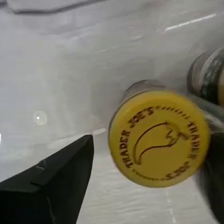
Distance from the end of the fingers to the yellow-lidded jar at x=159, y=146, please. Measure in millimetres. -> 14
